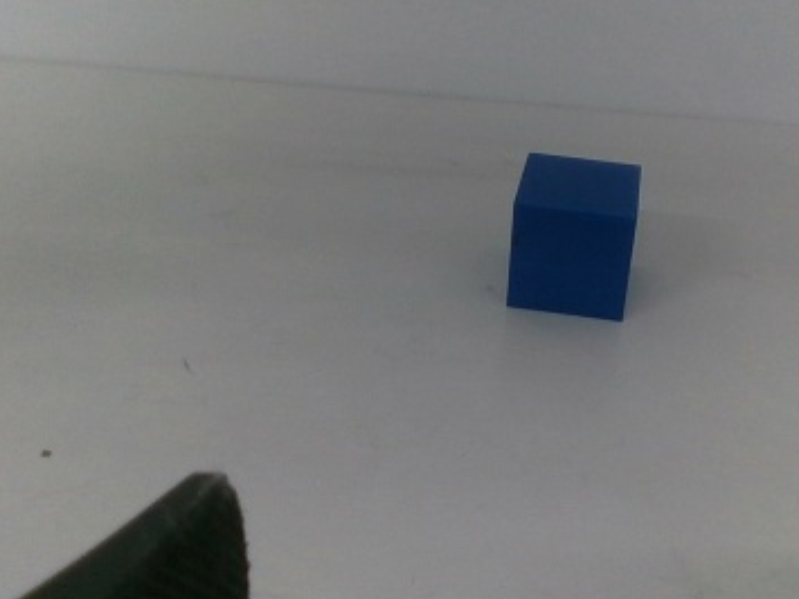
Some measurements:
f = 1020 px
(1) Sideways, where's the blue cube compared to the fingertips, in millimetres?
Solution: 20 mm to the right.
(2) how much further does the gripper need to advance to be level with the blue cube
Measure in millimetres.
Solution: ~297 mm.
